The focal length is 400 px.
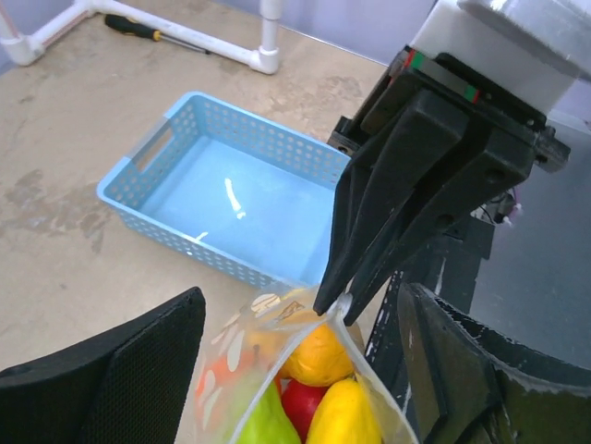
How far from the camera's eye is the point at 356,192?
20.3cm

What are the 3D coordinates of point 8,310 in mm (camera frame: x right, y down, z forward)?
(-335, 104, 489)

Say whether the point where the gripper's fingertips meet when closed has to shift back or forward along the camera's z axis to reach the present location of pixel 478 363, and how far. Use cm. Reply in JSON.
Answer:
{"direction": "back", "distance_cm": 7.2}

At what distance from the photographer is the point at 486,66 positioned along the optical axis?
0.138m

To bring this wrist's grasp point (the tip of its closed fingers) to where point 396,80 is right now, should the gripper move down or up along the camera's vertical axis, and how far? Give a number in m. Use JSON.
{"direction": "up", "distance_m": 0.078}

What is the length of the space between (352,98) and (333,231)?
1.856 feet

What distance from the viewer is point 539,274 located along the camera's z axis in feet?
1.807

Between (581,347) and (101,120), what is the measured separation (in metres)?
0.780

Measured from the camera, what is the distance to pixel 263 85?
724 millimetres

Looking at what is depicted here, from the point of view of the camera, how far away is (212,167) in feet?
2.022

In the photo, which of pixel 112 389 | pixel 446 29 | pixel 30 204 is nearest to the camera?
pixel 112 389

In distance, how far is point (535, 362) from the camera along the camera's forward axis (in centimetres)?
7.8

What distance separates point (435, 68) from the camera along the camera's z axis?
5.45 inches

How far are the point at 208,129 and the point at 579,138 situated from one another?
682 mm

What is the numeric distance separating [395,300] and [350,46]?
0.587 metres

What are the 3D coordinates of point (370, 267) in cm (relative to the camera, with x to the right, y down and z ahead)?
(3.6, 2.2, 18.7)

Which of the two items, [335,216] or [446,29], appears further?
[335,216]

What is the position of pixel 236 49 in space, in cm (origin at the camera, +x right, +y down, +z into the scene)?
(-10.5, -31.2, 73.1)

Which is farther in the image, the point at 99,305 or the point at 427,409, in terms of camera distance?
the point at 99,305

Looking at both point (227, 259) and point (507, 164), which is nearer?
point (507, 164)

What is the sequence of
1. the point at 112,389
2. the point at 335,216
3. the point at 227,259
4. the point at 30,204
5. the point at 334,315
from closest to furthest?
the point at 112,389 → the point at 334,315 → the point at 335,216 → the point at 227,259 → the point at 30,204

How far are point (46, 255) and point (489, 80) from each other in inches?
21.84

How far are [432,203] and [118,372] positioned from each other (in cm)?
12.9

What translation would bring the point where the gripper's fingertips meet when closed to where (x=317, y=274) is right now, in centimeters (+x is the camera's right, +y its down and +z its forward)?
(2.6, 4.5, 38.9)

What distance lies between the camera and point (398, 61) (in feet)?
0.484

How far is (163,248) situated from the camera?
543mm

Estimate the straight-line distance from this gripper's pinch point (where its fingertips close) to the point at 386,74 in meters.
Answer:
0.094
